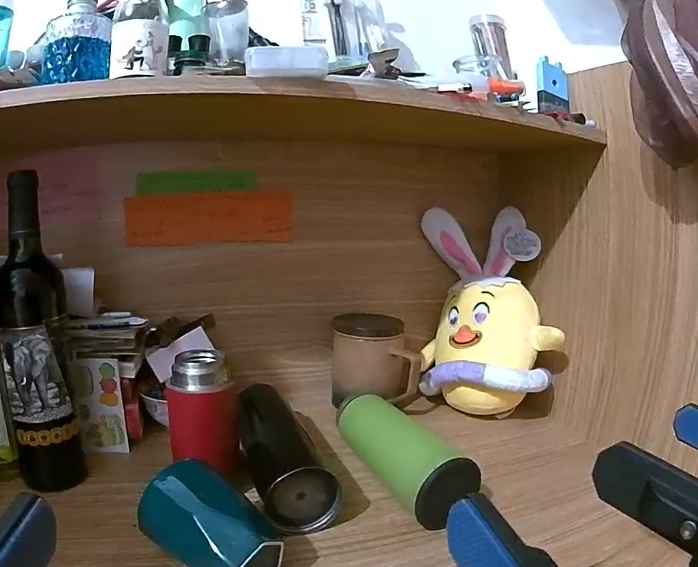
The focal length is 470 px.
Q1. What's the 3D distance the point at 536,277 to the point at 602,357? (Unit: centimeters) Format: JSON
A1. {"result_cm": 15.6}

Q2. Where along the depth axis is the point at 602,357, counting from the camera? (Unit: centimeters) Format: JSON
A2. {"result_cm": 50.5}

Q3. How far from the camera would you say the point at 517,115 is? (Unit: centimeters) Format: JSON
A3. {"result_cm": 43.5}

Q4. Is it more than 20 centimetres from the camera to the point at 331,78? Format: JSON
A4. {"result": true}

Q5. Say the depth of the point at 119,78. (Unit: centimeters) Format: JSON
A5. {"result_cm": 33.4}

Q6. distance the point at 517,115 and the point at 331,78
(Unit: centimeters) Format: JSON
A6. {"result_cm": 19.3}

